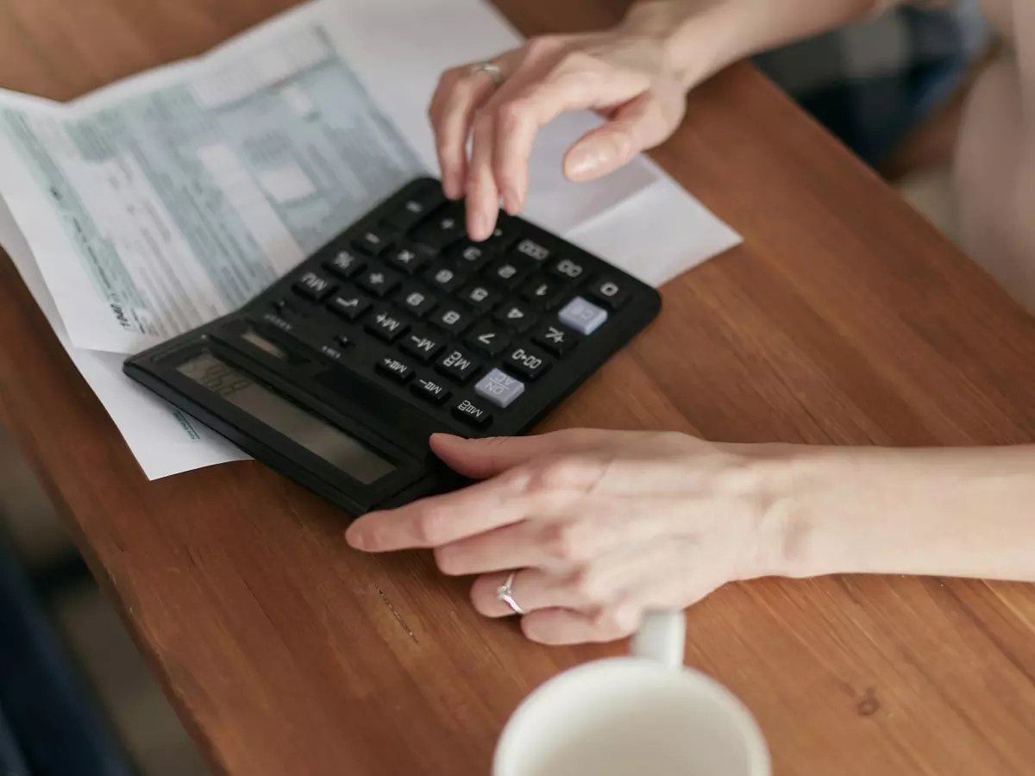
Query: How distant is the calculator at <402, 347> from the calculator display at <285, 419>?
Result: approximately 6.0 centimeters
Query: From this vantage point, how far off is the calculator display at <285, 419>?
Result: approximately 66.0 centimeters
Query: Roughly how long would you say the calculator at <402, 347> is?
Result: approximately 21.1 centimeters
